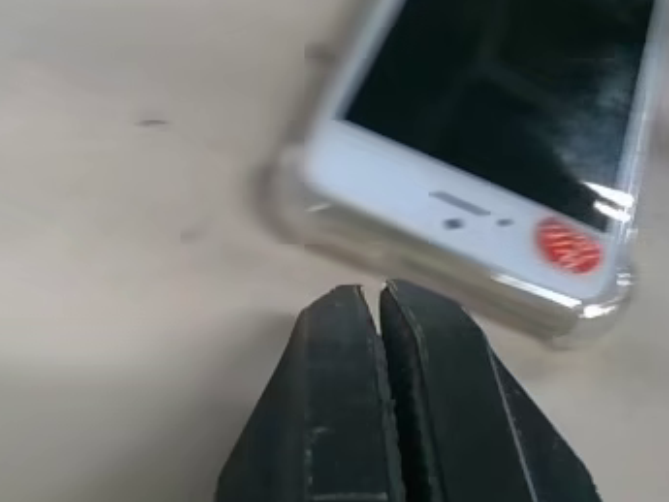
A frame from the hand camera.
- proximity winner the point at (328, 6) vs the point at (24, 125): point at (24, 125)
- the point at (445, 241) distance from lens (cm): 12
- the point at (175, 390) or the point at (557, 342) nearer camera: point at (175, 390)
